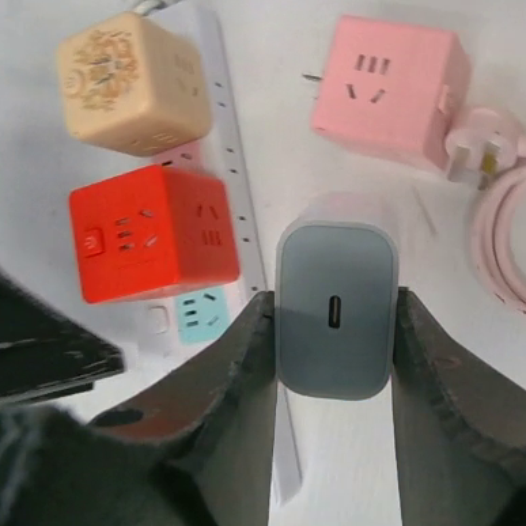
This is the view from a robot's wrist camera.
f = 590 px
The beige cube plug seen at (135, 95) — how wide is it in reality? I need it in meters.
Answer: Approximately 0.074 m.
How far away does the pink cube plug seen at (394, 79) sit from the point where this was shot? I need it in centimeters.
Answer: Approximately 27.4 cm.
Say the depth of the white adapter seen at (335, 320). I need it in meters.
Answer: Approximately 0.131 m.
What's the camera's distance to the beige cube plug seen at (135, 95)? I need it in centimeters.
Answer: Approximately 28.8 cm.
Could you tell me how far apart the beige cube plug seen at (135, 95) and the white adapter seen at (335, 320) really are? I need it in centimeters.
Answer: Approximately 20.4 cm.
